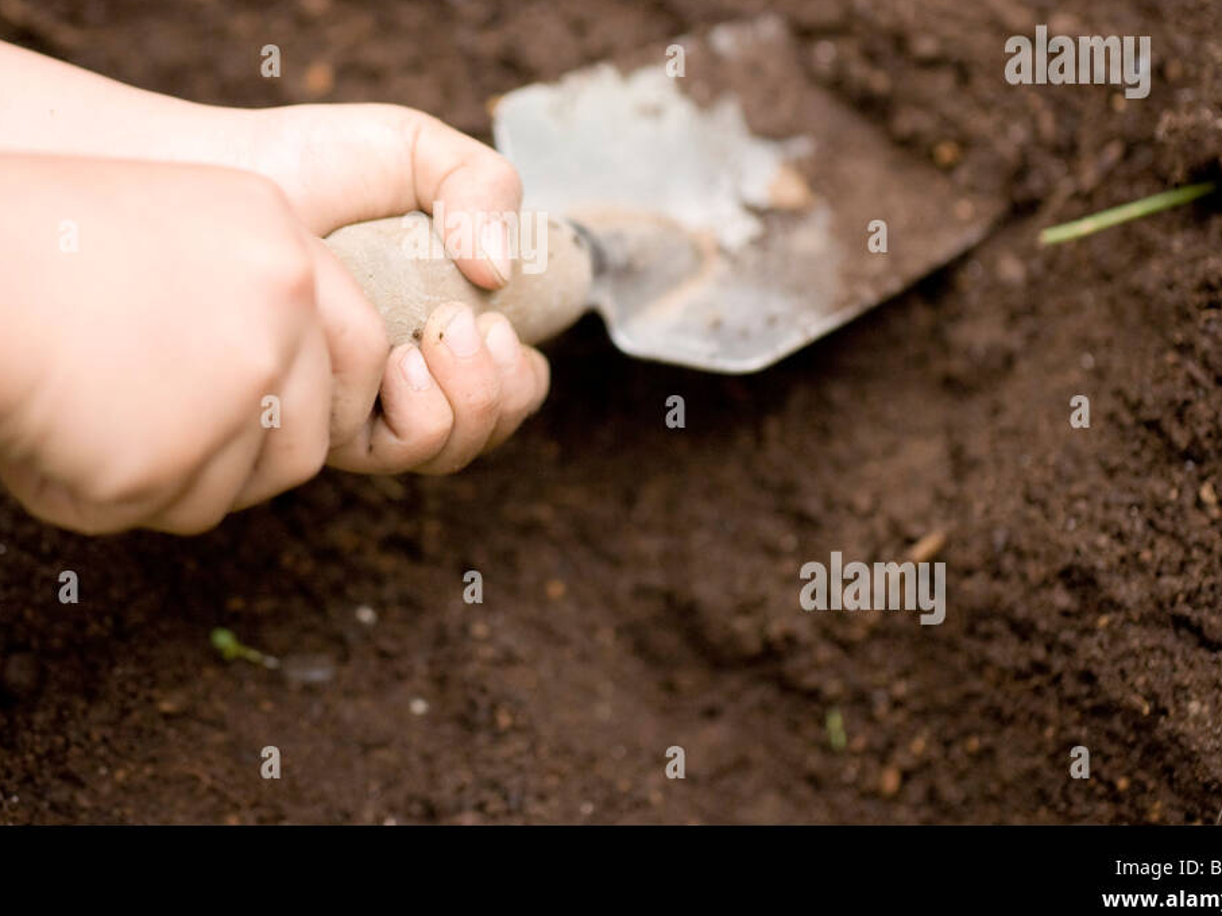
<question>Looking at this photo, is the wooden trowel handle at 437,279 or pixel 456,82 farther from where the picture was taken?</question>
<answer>pixel 456,82</answer>
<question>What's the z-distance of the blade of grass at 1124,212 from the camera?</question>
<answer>46.6 cm</answer>
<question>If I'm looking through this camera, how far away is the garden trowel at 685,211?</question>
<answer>50.4 cm</answer>
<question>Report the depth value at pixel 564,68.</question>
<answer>52.2 cm</answer>
